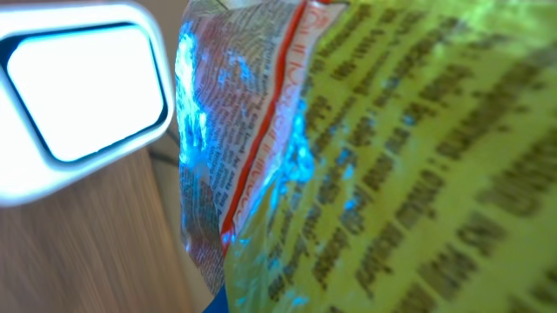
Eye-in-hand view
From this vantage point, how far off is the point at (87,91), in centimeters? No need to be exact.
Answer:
Somewhere near 16 centimeters.
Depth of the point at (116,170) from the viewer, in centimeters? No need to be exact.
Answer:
Looks like 28 centimeters.
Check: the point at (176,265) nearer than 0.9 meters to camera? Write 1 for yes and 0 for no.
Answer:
1
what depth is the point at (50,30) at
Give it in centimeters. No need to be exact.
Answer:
14 centimeters, roughly.
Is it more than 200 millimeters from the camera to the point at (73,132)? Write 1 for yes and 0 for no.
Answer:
0
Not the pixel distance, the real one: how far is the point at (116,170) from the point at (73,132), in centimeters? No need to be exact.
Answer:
About 14 centimeters.
